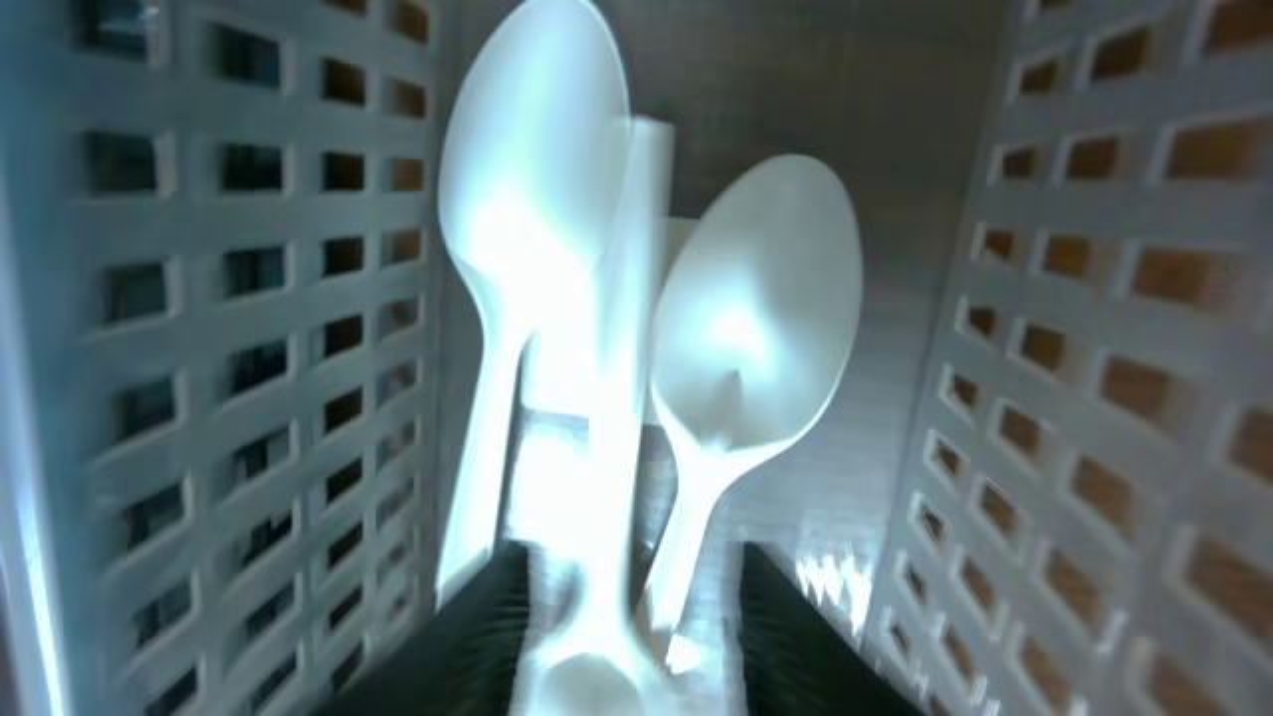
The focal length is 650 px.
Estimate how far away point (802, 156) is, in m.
0.125
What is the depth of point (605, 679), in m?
0.154
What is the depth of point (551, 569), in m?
0.151
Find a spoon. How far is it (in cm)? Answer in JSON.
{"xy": [762, 291], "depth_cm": 12.8}
